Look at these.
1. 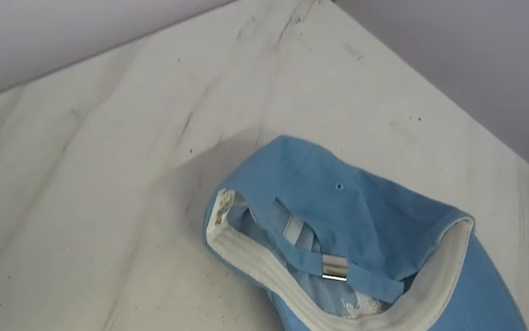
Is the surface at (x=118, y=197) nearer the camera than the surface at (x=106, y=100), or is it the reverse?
the surface at (x=118, y=197)

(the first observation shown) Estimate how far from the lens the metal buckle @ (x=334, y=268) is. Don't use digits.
thirty-six centimetres

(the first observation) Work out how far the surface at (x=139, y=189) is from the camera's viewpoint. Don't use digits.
thirty-five centimetres

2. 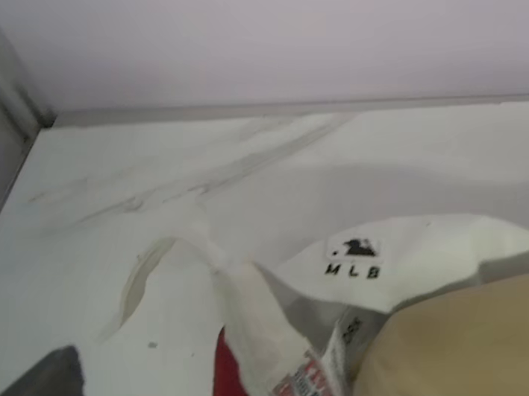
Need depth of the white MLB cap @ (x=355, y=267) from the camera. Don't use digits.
twenty-five centimetres

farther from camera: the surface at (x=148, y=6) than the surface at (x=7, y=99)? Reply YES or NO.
NO

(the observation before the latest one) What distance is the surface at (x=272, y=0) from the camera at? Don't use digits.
fifty-nine centimetres

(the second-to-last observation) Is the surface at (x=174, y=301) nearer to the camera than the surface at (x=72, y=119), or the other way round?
the surface at (x=174, y=301)

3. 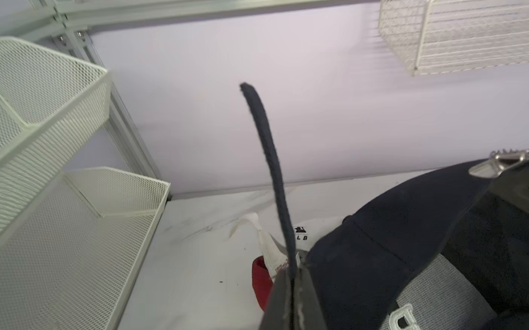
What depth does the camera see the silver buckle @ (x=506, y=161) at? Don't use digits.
twelve centimetres

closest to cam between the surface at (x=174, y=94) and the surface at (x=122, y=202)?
the surface at (x=122, y=202)

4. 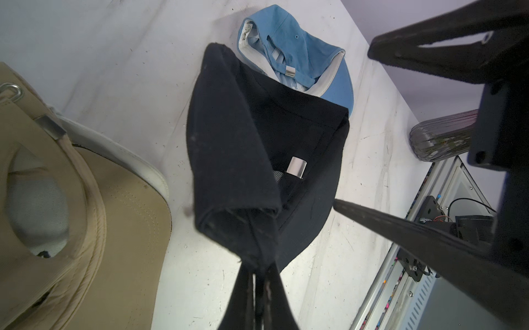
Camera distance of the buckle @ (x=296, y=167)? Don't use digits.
nineteen centimetres

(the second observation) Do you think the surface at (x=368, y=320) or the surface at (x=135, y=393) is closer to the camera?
the surface at (x=368, y=320)

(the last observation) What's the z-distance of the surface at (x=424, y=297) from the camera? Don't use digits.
forty-one centimetres

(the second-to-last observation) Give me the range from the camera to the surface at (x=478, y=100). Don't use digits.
forty-six centimetres

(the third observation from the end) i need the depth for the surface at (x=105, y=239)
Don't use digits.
forty-four centimetres

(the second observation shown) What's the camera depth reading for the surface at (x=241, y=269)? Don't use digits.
twenty-two centimetres

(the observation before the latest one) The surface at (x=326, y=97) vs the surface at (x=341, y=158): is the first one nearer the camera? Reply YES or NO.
YES

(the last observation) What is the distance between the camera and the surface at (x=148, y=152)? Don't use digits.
twenty-six centimetres

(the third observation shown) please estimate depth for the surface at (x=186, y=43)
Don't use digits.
forty-three centimetres

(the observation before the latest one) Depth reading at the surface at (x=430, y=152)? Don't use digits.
fifty-five centimetres

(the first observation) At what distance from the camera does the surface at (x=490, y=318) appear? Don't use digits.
thirty-three centimetres

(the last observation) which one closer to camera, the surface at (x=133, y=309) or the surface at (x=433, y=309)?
the surface at (x=133, y=309)

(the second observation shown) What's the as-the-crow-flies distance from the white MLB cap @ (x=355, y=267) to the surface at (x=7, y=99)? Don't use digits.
forty centimetres

